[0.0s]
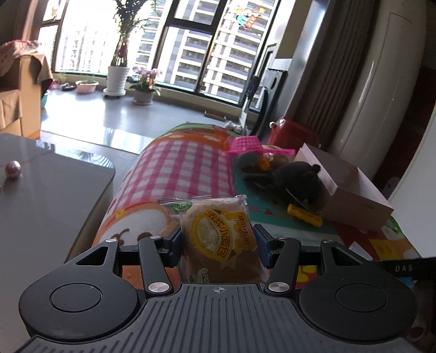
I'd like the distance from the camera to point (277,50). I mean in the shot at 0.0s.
The depth at point (277,50) is 168 cm.
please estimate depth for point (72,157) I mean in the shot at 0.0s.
The estimated depth of point (72,157) from the camera is 44 cm.
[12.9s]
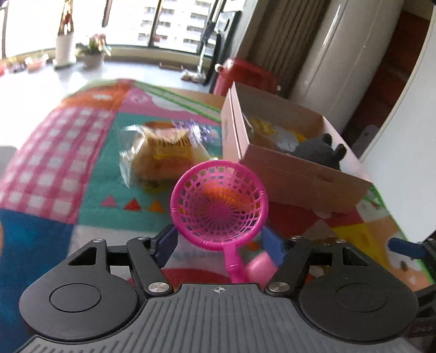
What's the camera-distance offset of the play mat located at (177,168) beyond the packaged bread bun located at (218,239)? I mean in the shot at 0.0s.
The difference in camera distance, the play mat located at (177,168) minus the packaged bread bun located at (218,239), is 20 cm.
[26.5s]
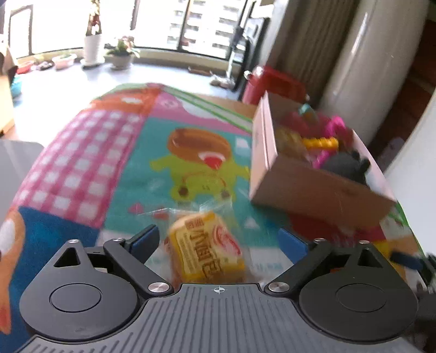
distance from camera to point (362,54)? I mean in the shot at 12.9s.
The z-distance from the camera to point (362,54) is 57 cm.
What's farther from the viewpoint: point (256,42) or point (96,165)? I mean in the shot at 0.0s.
Of point (256,42) and point (96,165), the more remote from the camera is point (256,42).
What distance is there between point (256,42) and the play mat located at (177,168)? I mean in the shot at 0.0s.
Straight-line distance, point (256,42) to the play mat located at (177,168): 273 cm.
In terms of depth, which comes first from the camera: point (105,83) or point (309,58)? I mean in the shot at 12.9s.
Depth-wise, of point (105,83) and point (309,58), the nearer is point (105,83).
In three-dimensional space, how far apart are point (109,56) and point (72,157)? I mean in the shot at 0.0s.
A straight line from point (109,56) to point (72,157) would be 268 cm long.
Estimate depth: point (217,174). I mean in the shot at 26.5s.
The camera is separated from point (217,174) by 24 cm.
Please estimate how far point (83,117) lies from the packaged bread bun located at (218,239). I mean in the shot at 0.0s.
The direct distance between point (83,117) and the packaged bread bun located at (218,239) works out to 200 cm.
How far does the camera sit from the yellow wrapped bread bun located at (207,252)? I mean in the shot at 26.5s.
The depth of the yellow wrapped bread bun located at (207,252) is 13 cm.
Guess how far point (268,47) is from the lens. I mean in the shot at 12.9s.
The distance from the camera to point (268,47) comes out to 81 cm.
